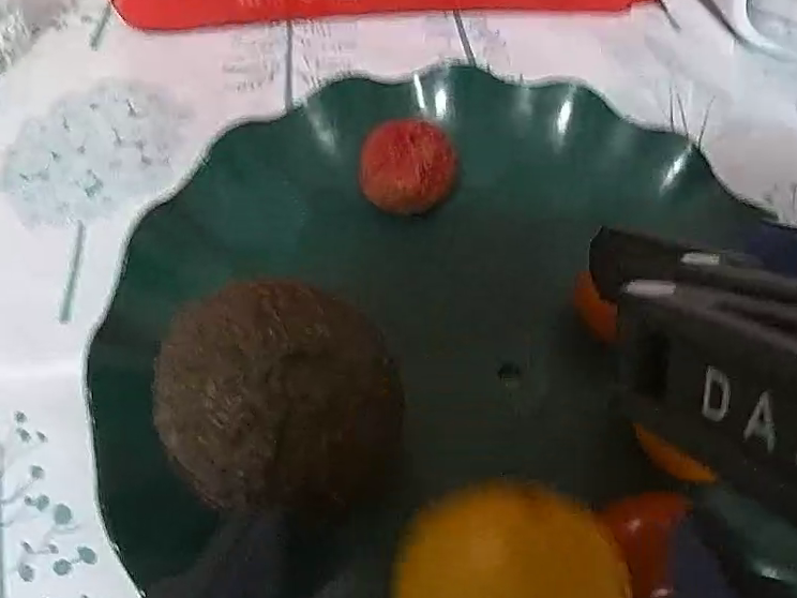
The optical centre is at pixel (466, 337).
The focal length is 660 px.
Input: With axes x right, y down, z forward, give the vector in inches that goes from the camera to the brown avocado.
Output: -1.5, 0.4, 5.3
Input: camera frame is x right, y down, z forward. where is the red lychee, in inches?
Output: -0.8, -2.4, 8.3
